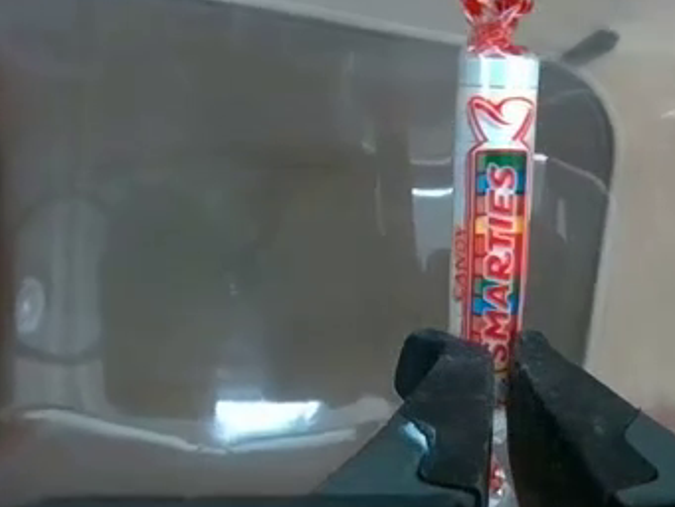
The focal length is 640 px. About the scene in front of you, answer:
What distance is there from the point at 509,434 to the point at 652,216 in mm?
89

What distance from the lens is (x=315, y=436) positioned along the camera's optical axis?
156mm

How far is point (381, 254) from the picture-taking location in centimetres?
15.4

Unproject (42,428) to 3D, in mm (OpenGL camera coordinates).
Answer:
(-64, -39, -154)

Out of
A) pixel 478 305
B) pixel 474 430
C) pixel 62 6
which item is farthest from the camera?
pixel 62 6

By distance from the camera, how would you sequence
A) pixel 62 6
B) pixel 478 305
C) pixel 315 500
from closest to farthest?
pixel 315 500
pixel 478 305
pixel 62 6

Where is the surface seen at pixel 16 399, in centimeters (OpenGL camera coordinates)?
(-6.9, -3.2, -15.4)

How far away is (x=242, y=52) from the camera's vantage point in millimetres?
148

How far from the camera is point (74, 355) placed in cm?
15.3

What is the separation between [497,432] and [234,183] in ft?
0.275

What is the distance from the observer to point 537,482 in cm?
8.1

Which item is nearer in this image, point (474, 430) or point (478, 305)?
point (474, 430)

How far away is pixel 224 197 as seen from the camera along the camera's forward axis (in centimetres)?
15.1

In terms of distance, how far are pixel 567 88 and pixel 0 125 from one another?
0.126 metres

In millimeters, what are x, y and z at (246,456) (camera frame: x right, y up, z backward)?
(-21, -47, -156)

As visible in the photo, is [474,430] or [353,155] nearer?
[474,430]

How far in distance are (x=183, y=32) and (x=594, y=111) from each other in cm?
9.7

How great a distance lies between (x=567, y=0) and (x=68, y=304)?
0.134 metres

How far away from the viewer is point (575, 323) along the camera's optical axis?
0.156 metres

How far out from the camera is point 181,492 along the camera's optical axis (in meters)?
0.157

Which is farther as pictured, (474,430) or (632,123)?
(632,123)

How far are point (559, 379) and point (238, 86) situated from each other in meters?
0.099

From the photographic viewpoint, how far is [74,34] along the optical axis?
0.147 m
